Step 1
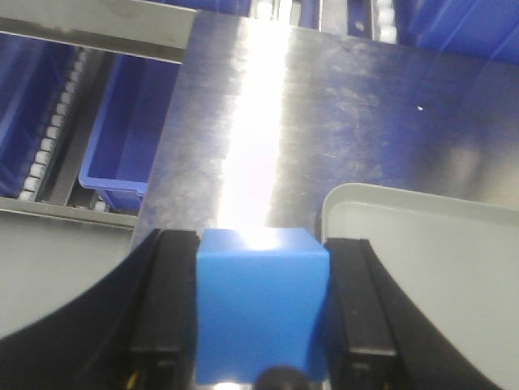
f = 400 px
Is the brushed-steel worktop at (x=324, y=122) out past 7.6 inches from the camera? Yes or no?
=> yes
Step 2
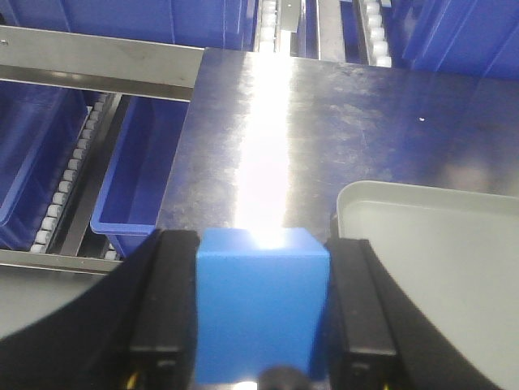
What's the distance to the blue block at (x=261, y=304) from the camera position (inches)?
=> The blue block at (x=261, y=304) sits about 4.0 inches away.
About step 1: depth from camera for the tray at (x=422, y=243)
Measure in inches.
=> It's roughly 12.4 inches from the lens.
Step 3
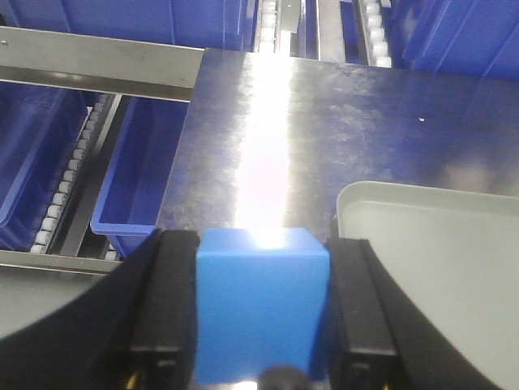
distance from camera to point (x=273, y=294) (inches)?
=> Approximately 4.0 inches.
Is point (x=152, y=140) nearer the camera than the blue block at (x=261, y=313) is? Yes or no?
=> no
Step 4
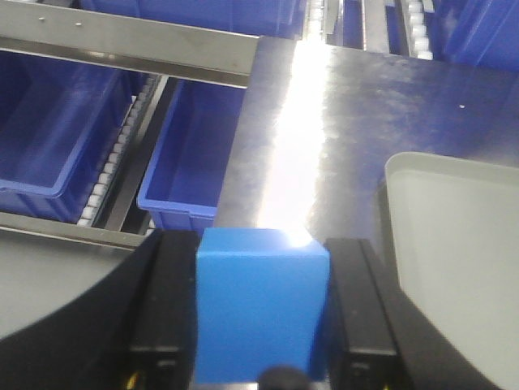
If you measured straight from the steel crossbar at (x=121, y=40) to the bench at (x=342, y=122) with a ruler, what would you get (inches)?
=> That's roughly 13.6 inches.
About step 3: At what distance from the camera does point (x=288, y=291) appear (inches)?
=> I'd estimate 4.0 inches.
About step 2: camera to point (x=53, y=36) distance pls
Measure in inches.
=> It's about 19.6 inches away.
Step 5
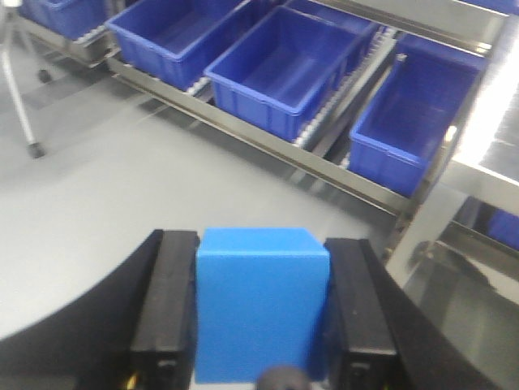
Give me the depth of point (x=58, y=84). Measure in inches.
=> The depth is 66.4 inches.
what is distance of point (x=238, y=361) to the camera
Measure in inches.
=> I'd estimate 4.4 inches.
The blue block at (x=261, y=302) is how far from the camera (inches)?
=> It's roughly 4.2 inches from the lens.
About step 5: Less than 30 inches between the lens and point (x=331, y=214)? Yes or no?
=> no
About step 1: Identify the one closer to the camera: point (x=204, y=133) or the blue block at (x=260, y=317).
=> The blue block at (x=260, y=317), I think.
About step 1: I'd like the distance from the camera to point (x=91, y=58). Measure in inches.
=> Maybe 41.8 inches.
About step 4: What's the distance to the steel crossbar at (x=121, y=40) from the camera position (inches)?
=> Around 22.6 inches.
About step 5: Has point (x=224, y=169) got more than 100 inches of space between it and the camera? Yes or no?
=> no
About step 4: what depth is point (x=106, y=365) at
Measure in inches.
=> Around 2.6 inches.
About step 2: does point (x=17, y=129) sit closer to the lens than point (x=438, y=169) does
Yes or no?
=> no
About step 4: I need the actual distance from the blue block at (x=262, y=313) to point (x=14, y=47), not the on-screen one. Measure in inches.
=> 26.0 inches
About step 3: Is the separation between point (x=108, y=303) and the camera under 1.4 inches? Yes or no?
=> no
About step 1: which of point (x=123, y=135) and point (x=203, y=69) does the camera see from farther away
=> Point (x=123, y=135).
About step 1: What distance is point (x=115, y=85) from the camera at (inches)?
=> Point (x=115, y=85) sits about 33.0 inches away.
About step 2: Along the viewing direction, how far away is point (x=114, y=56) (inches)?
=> About 20.2 inches from the camera.
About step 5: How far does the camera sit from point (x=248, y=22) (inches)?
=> It's about 58.3 inches away.
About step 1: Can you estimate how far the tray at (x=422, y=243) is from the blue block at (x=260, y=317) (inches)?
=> It's about 9.9 inches.
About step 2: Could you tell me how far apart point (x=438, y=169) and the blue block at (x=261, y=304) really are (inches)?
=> Just about 12.9 inches.
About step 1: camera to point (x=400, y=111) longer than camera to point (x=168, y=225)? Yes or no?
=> yes
